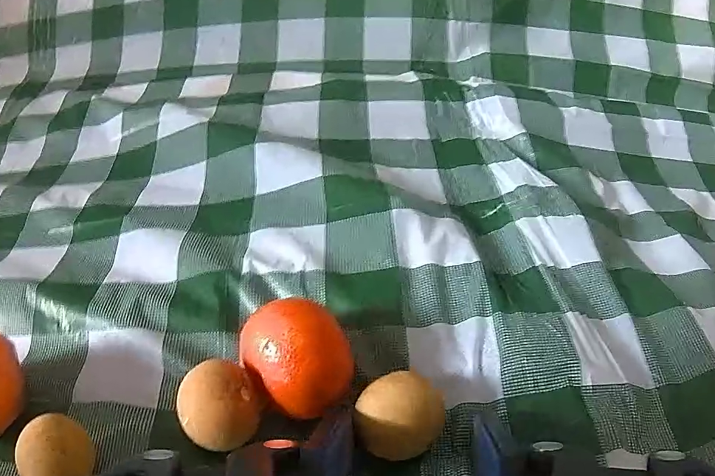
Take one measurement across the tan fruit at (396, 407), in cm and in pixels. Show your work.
True size: about 2.5 cm
Opposite edges: (384, 375), (415, 457)
Size in pixels = sqrt((415 - 384)^2 + (457 - 375)^2) = 88 px
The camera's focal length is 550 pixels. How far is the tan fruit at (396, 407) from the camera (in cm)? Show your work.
Depth = focal length * true size / size in pixels = 550 * 2.5 / 88 = 15.6 cm
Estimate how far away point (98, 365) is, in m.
0.166
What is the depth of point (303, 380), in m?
0.148
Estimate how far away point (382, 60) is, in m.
0.366
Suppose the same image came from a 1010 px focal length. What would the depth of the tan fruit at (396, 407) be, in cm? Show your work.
Depth = focal length * true size / size in pixels = 1010 * 2.5 / 88 = 28.7 cm
